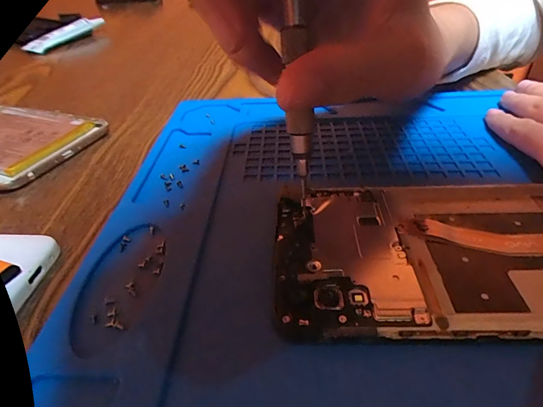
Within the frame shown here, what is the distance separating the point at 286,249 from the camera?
0.127 metres

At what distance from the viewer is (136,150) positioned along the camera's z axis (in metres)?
0.209

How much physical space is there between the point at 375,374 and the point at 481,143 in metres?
0.147

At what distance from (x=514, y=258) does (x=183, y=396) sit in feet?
0.371

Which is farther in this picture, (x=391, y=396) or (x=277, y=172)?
(x=277, y=172)

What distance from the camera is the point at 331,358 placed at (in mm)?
103

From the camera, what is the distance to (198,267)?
0.131m

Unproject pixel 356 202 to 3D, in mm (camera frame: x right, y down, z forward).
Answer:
(34, -1, 147)

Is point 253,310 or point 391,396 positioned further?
point 253,310

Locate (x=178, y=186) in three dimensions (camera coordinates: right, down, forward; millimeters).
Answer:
(-44, -8, 174)

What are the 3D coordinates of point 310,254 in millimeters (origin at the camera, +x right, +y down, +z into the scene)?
(13, 17, 125)

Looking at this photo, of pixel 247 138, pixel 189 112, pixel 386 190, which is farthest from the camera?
pixel 189 112

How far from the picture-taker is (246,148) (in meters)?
0.201

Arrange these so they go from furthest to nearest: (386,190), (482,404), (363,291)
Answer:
(386,190), (363,291), (482,404)

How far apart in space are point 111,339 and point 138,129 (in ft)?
0.498

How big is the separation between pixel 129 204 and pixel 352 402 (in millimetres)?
117

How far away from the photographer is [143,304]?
11.9 centimetres

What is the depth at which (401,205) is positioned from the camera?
0.488ft

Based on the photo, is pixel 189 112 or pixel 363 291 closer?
pixel 363 291

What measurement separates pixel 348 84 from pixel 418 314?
0.072 meters

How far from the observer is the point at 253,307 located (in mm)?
116

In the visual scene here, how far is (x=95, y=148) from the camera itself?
8.37 inches

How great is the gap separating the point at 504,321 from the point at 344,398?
5.0cm
